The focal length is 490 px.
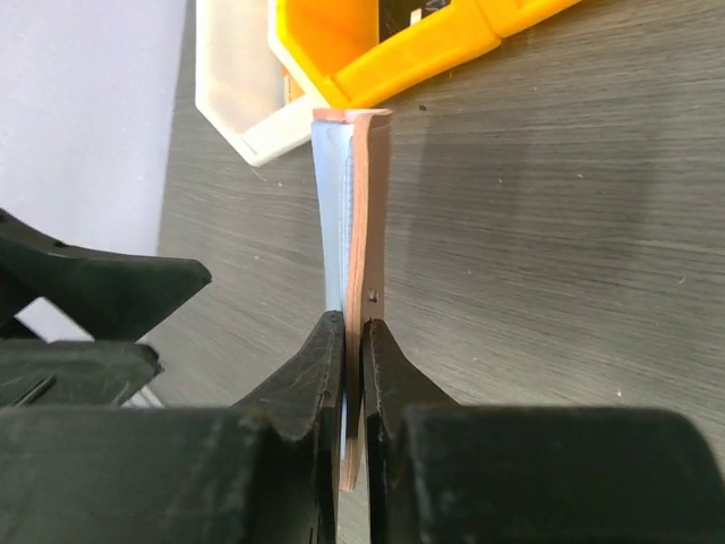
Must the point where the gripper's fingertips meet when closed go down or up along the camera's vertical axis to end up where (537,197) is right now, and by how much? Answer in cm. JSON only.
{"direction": "up", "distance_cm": 5.5}

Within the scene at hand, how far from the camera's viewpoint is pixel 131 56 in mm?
656

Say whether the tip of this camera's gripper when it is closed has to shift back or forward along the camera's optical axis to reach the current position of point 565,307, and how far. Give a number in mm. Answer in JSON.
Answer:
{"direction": "forward", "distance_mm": 87}

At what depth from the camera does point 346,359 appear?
0.10 metres

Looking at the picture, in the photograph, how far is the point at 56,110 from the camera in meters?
0.61

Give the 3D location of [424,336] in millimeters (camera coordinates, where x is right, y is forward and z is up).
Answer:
(38, 302, -39)

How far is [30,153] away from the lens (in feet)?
1.99

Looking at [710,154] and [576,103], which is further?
[576,103]

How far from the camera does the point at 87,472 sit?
0.03m

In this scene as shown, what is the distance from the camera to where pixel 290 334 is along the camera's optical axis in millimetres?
411

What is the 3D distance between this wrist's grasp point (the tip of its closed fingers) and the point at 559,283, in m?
0.13

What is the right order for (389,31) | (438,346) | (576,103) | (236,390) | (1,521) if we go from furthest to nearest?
(236,390) → (389,31) → (438,346) → (576,103) → (1,521)

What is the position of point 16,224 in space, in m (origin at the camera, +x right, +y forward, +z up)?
(-0.179, 0.251, 0.024)

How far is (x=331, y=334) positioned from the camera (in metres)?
0.12

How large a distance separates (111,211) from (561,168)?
2.051 ft

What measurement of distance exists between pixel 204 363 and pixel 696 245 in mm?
469

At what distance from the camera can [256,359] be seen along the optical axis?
1.472 ft

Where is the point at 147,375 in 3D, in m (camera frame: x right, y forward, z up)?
(-0.077, 0.175, -0.037)

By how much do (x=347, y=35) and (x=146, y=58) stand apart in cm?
47.3

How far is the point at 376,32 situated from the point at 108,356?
0.890ft

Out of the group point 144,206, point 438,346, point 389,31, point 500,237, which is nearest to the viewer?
point 500,237

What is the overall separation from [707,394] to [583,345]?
5.2 cm

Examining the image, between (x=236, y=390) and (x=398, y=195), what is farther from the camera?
(x=236, y=390)

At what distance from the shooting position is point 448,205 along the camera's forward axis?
0.29m

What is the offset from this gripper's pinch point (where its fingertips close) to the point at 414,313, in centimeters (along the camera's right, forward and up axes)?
(3.5, 16.0, -0.9)

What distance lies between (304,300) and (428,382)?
0.31 metres

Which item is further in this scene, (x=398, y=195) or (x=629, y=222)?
(x=398, y=195)
